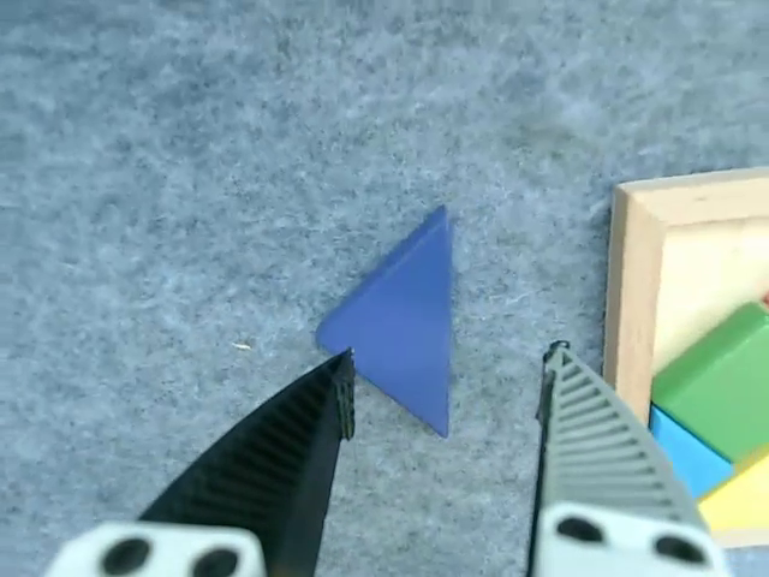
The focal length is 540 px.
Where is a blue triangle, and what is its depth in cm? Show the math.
Pixel: (403, 319)
Endpoints: (321, 322), (449, 322)
Size in the image = 449 - 321 = 128 px
Real size ~ 3.3 cm
Distance = focal length * real size / size in the image = 540 * 3.3 / 128 = 13.9 cm
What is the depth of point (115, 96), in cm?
11.9
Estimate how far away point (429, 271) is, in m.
0.132
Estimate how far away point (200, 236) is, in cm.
13.3
